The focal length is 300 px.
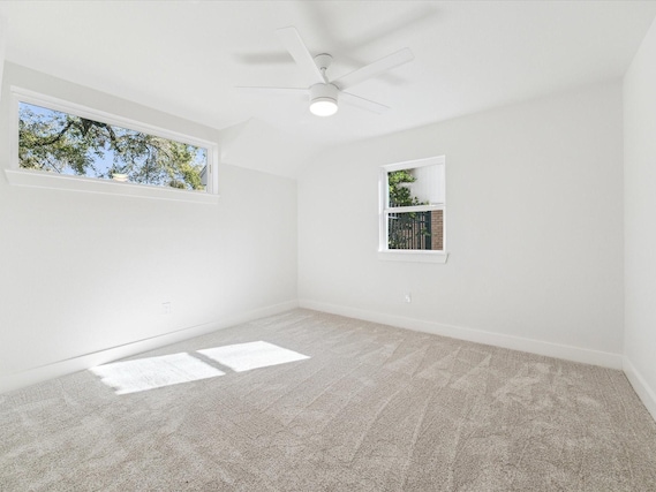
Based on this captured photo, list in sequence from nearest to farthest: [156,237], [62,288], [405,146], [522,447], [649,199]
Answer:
[522,447], [649,199], [62,288], [156,237], [405,146]

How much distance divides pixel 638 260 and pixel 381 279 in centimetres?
239

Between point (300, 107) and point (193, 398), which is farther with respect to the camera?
point (300, 107)

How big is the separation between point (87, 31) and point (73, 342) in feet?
8.00

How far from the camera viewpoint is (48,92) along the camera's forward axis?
2.44 m

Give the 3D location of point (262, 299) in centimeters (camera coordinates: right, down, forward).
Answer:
(-96, 77, 433)

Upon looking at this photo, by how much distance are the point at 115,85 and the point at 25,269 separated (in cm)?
175

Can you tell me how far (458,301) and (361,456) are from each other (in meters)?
2.37

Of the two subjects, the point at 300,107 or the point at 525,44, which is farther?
the point at 300,107

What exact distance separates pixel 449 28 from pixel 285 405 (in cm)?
274

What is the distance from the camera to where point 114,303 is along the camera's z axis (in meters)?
2.83

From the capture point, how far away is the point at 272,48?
2178mm

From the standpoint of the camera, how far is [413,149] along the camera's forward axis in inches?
150

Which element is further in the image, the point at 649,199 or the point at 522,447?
the point at 649,199

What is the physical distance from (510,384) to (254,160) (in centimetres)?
369

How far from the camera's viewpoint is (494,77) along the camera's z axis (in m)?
2.63

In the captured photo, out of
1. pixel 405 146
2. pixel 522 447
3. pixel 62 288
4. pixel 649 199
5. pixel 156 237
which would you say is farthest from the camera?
pixel 405 146

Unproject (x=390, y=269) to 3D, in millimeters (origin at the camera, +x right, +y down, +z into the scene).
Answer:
(808, 305, 4024)

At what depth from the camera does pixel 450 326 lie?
3562mm

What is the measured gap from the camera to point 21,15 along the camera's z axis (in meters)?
1.81

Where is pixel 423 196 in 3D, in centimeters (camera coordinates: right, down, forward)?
(123, -64, 400)

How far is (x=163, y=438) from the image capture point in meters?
1.71

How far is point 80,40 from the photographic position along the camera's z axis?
2.05m
